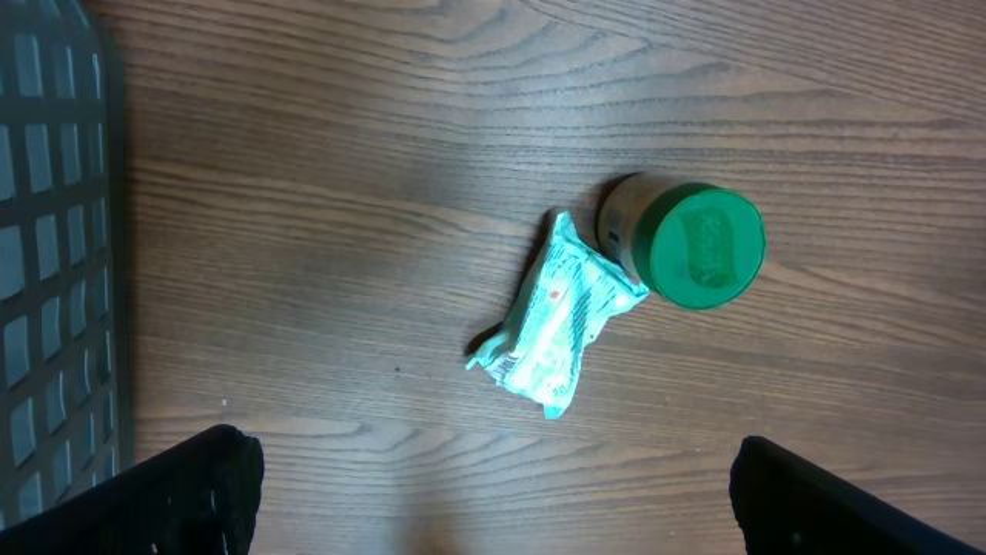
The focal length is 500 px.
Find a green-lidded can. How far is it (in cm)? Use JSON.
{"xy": [683, 236], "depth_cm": 25.5}
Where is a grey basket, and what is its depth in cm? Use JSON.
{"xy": [67, 446], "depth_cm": 23.4}
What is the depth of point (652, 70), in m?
0.310
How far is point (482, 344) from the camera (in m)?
0.349
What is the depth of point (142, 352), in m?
0.321
